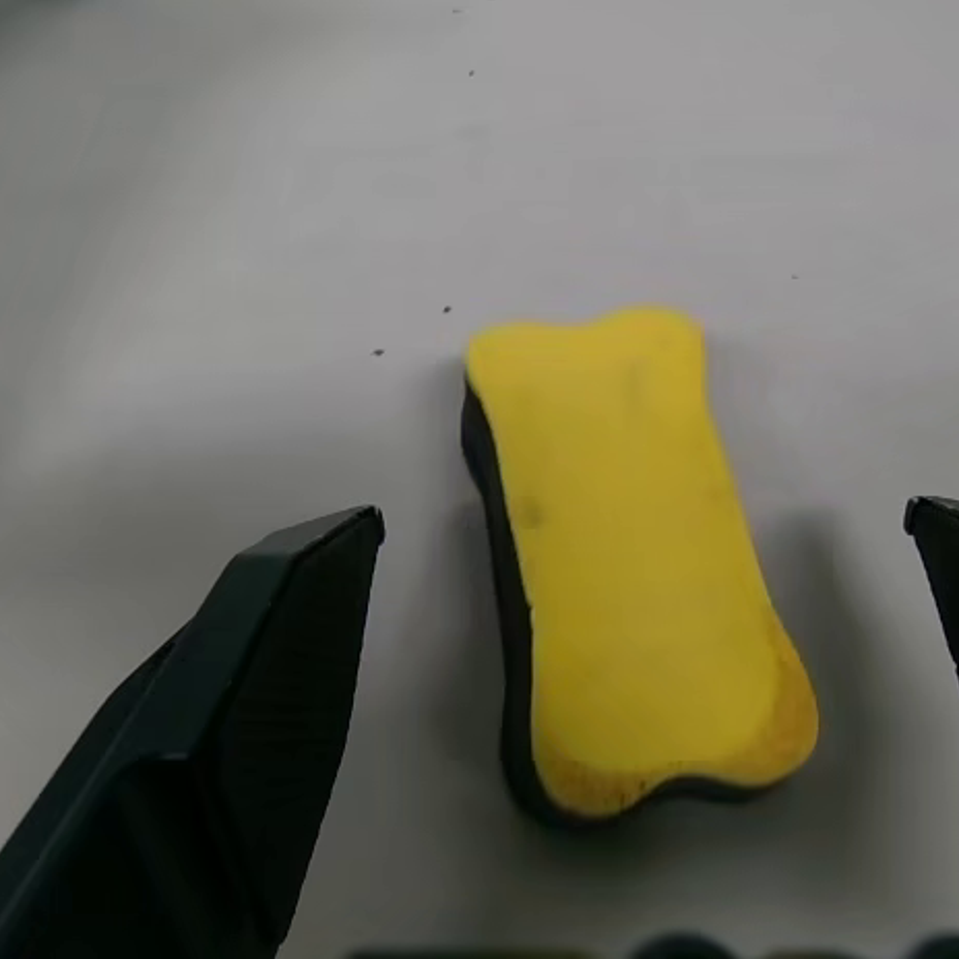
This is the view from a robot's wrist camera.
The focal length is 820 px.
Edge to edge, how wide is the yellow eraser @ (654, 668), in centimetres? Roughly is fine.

Looks like 3 cm.

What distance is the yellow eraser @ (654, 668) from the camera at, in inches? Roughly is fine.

Maybe 4 in.

